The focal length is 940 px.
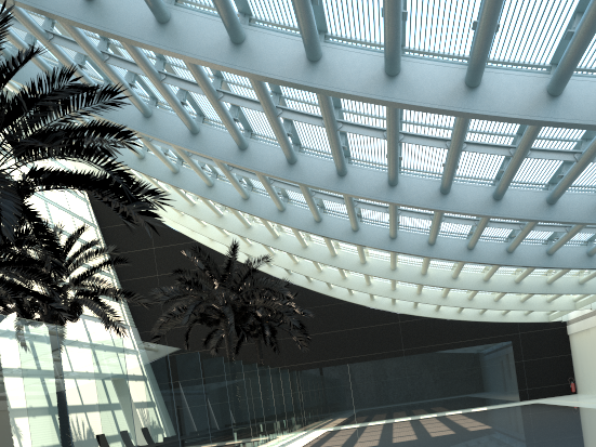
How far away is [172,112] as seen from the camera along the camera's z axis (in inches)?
750

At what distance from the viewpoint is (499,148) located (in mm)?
14611

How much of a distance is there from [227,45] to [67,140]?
2741mm

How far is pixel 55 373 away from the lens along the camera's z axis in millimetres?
11255

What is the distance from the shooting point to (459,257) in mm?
23356

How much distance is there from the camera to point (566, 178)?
15446mm

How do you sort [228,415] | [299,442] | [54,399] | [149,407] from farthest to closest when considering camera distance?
1. [299,442]
2. [228,415]
3. [149,407]
4. [54,399]

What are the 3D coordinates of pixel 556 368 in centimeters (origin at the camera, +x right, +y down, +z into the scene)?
(1133, 629, 4080)

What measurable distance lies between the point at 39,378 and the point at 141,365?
452cm

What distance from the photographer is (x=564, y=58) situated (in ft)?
34.2

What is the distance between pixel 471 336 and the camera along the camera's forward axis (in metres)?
41.4

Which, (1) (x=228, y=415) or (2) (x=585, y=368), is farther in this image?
(2) (x=585, y=368)

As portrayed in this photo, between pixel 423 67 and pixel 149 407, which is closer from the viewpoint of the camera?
pixel 423 67

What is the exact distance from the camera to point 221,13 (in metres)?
11.1

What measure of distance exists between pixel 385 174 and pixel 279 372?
17.3 meters

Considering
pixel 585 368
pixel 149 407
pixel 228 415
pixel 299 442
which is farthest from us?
pixel 585 368

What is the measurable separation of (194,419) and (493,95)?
9.69 m

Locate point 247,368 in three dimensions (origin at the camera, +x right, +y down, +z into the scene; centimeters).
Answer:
(-143, 404, 2625)

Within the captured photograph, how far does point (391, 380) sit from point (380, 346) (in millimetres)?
2049

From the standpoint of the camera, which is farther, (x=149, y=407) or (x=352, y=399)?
(x=352, y=399)

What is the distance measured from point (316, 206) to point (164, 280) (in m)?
22.3

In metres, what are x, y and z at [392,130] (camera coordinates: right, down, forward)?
(1.35, -1.30, 14.00)

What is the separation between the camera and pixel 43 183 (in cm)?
1245
